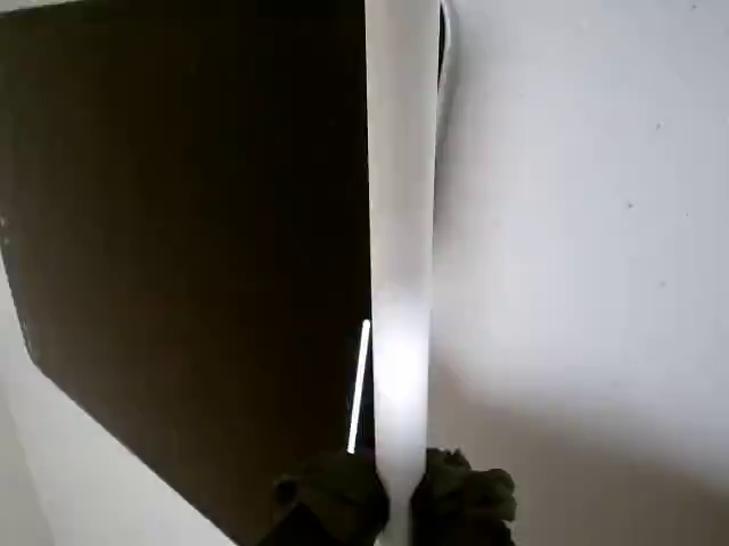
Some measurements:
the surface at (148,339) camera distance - 176 millimeters.
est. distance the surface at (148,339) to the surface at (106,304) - 36 millimeters.
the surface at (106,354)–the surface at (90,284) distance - 39 millimeters.
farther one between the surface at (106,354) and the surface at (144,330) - The surface at (106,354).
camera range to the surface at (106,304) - 193 millimeters.
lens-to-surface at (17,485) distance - 445 millimeters.
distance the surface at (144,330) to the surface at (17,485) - 432 millimeters.
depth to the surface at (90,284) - 198 millimeters.
